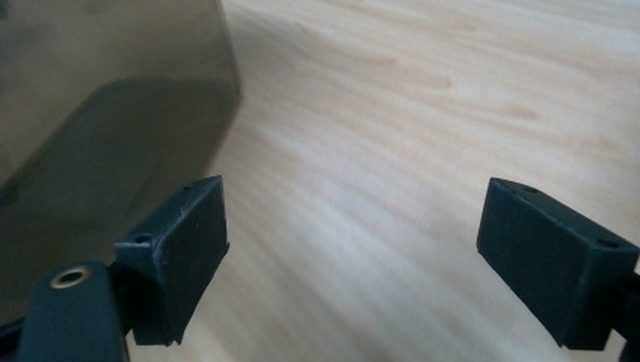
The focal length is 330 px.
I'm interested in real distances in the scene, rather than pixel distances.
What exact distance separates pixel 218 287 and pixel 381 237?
75mm

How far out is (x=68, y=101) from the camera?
24.3cm

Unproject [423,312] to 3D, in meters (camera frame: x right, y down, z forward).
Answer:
(0.040, 0.051, 0.125)

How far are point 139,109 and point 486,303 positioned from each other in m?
0.234

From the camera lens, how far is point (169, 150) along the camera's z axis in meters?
0.197

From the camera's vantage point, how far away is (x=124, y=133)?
212mm

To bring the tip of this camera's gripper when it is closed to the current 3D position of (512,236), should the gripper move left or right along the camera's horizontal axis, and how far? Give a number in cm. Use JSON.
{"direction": "right", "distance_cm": 4.1}

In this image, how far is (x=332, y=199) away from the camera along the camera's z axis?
16.2 centimetres

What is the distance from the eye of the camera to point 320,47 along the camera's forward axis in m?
0.244

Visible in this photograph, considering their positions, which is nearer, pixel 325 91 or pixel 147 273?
pixel 147 273

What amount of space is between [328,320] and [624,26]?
0.263 m

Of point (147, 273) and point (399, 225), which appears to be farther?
point (399, 225)

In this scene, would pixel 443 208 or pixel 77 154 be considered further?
pixel 77 154

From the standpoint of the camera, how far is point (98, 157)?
0.201 metres

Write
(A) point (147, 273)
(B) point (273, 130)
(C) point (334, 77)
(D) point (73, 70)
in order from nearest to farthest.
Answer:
1. (A) point (147, 273)
2. (B) point (273, 130)
3. (C) point (334, 77)
4. (D) point (73, 70)

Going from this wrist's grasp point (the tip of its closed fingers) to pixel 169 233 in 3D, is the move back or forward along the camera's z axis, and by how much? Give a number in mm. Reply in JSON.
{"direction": "back", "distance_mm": 44}

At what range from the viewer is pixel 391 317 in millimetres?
126

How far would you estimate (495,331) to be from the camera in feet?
0.390

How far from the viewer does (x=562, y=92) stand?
185 millimetres

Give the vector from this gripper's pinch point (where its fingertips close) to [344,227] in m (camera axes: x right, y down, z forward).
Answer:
(0.003, 0.015, 0.039)

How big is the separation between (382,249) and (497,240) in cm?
5.9

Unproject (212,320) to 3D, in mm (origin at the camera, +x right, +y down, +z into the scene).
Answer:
(-44, 58, 134)

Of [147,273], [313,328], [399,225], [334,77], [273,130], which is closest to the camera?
[147,273]

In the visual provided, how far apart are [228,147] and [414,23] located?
169mm

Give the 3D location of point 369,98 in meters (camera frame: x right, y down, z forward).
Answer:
(0.031, -0.050, 0.203)

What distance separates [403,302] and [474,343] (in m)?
0.028

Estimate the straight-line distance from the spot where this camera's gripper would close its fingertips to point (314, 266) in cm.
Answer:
4.4
